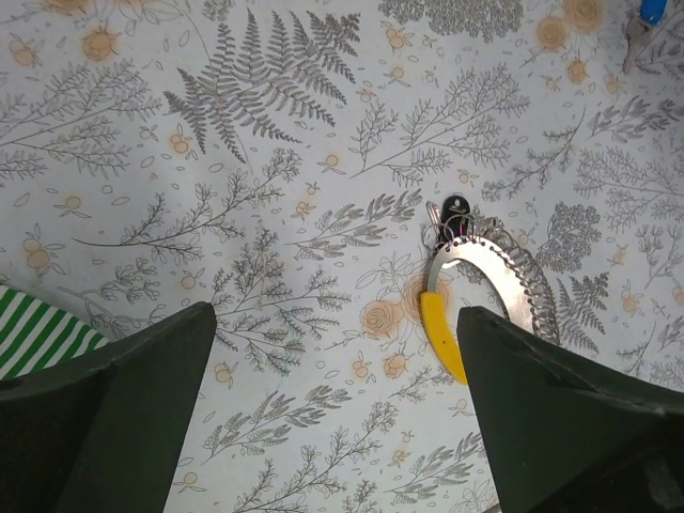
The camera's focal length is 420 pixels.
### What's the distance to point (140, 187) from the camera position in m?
Approx. 0.279 meters.

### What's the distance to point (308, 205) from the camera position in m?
Approx. 0.304 meters.

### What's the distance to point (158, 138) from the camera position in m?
Approx. 0.282 meters.

